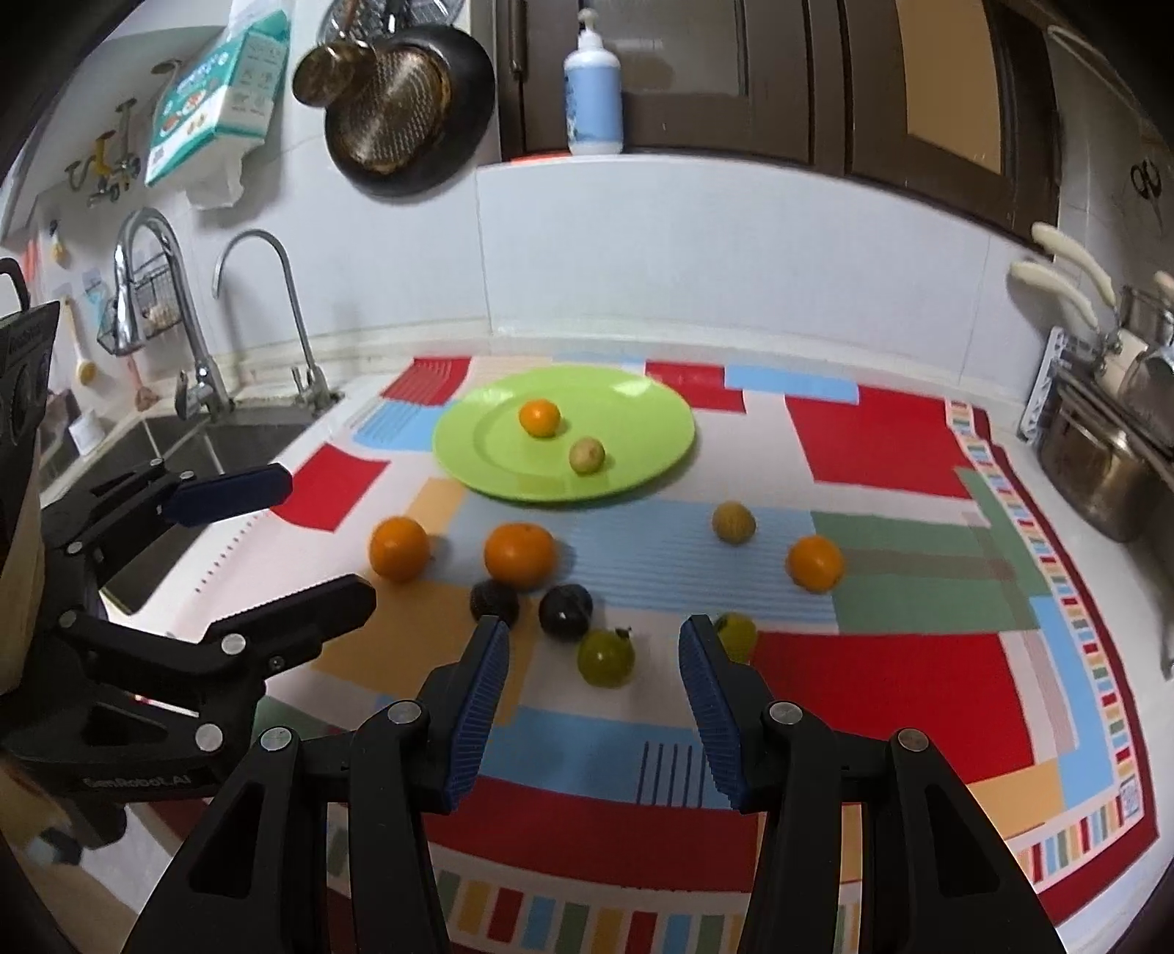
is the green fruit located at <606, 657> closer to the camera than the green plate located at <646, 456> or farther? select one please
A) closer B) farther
A
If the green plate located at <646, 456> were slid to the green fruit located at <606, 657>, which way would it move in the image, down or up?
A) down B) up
A
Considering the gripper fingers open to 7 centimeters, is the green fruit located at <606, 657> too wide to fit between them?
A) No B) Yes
A
